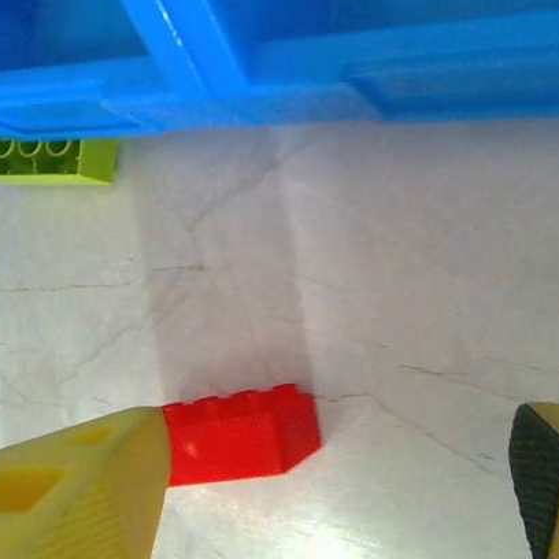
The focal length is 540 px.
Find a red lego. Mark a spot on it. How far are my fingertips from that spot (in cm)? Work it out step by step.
Where the fingertips would meet: pixel (340, 435), depth ≈ 9.3 cm
Red lego: pixel (248, 435), depth ≈ 16.6 cm
Ahead = object depth - fingertip depth = 16.6 - 9.3 = 7.3 cm
Right of the fingertips ≈ -2.7 cm
Down from the fingertips ≈ 2.8 cm
Straight-line distance = √(ahead² + right² + down²) = √(7.3² + (-2.7)² + 2.8²) = 8.3 cm
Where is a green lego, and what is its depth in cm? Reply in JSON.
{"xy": [2, 160], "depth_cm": 23.4}
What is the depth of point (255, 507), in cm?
19.6
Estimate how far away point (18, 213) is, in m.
0.254
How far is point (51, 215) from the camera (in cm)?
24.7
